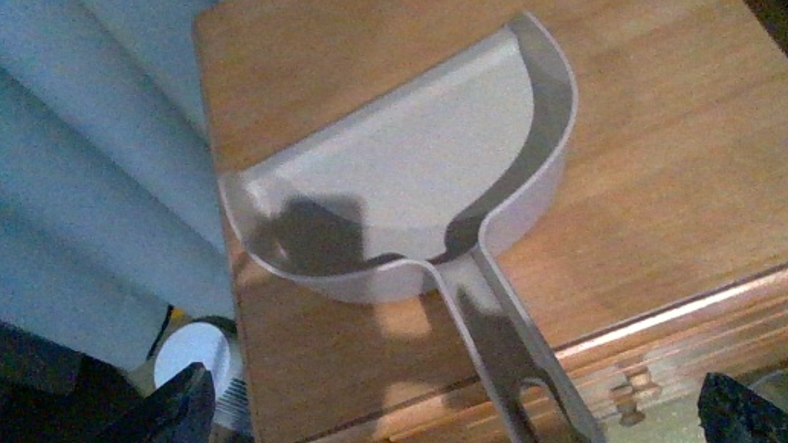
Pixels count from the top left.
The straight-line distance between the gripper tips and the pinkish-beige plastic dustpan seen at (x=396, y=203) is 0.30 m.
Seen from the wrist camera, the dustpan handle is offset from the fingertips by 0.04 m to the right.
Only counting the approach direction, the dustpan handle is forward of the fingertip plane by 0.13 m.
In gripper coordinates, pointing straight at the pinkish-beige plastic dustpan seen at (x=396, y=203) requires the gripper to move down.
